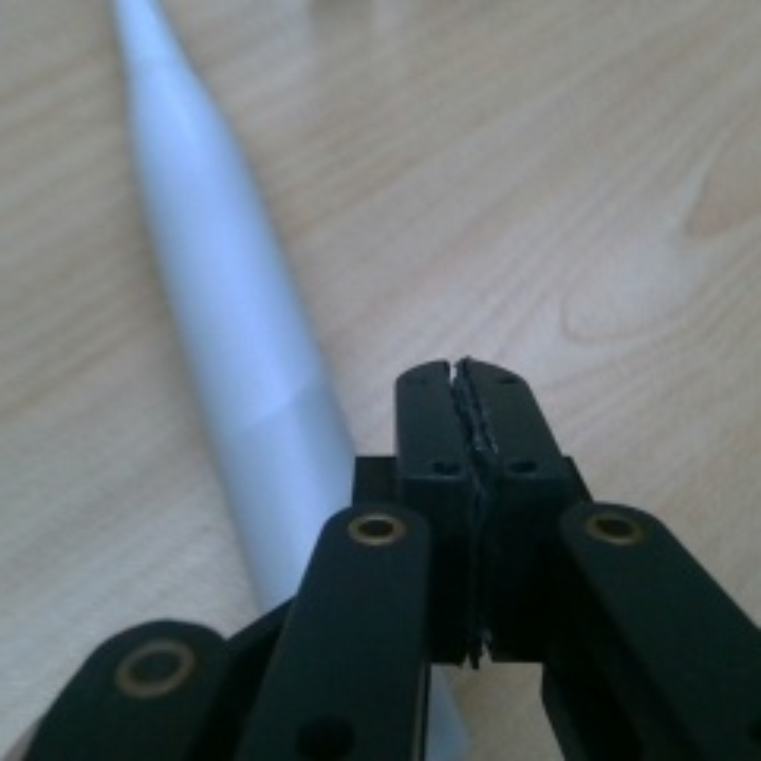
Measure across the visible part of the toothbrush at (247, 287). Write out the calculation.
True span ≈ 2.4 cm
Endpoints: (173, 310), (288, 275)
Span in the image = √((288 - 173)² + (310 - 275)²) = 120 px
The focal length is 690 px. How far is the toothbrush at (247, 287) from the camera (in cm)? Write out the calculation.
Distance = focal length · true span / span in the image = 690 · 2.4 / 120 = 13.8 cm
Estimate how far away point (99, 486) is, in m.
0.14
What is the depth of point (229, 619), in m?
0.13
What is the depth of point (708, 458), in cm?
14.3
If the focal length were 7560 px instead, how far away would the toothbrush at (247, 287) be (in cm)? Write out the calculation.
Distance = focal length · true span / span in the image = 7560 · 2.4 / 120 = 151.2 cm
